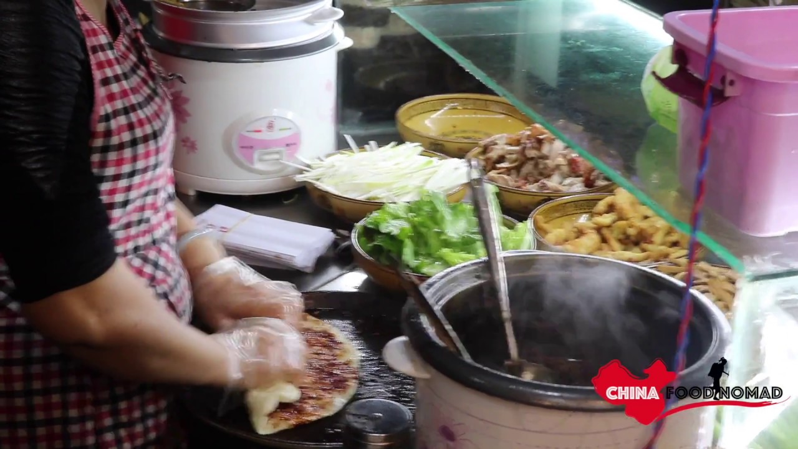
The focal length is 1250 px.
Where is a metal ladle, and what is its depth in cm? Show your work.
Pixel: (500, 275)
Edge pixels: (470, 159), (527, 380)
Apparent size = √((527 − 470)² + (380 − 159)²) = 228 px
Real size ≈ 24.0 cm
Depth = focal length × real size / apparent size = 1250 × 24.0 / 228 = 131.6 cm
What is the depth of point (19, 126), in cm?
120.9
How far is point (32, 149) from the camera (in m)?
1.22
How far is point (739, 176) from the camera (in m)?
1.22
